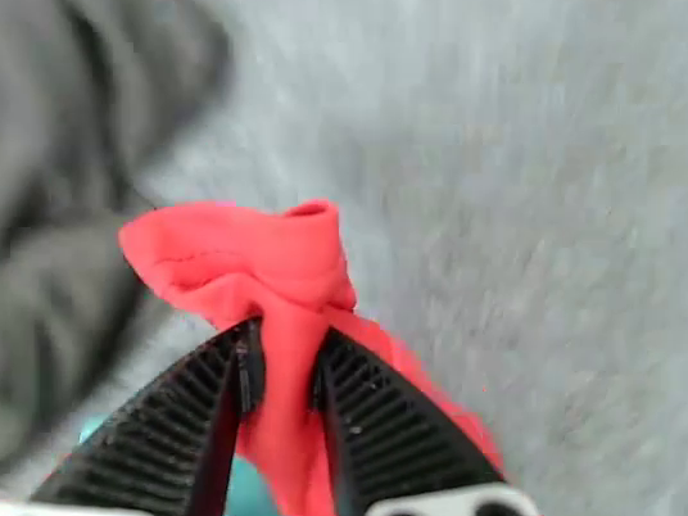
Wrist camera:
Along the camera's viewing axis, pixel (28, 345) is 19.7 cm out.
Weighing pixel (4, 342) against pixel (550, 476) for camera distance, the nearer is pixel (4, 342).
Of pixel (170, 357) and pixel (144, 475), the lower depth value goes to pixel (144, 475).
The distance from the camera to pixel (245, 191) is 20.0 cm.
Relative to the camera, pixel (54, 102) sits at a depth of 18.6 cm.
